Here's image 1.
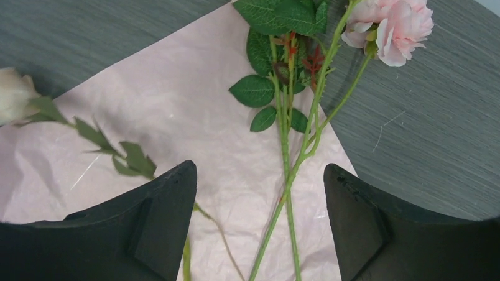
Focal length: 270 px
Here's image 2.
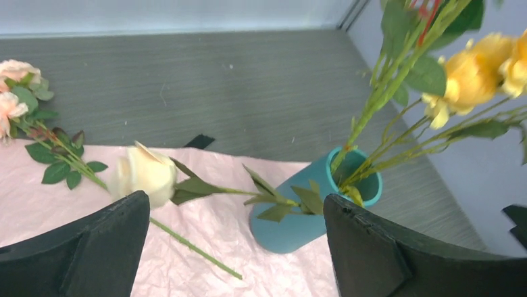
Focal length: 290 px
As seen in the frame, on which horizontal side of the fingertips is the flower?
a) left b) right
a
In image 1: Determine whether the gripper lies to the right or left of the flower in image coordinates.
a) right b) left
b
